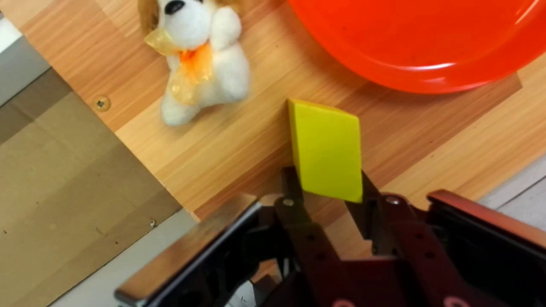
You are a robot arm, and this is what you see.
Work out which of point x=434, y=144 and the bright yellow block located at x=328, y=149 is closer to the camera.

The bright yellow block located at x=328, y=149.

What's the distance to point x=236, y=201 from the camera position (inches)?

Roughly 4.7 inches.

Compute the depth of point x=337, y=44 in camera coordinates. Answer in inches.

Roughly 5.9 inches.

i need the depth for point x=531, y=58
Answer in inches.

Roughly 6.2 inches.

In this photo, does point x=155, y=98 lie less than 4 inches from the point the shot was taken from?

No.

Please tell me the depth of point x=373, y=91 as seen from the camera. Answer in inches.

Roughly 6.7 inches.

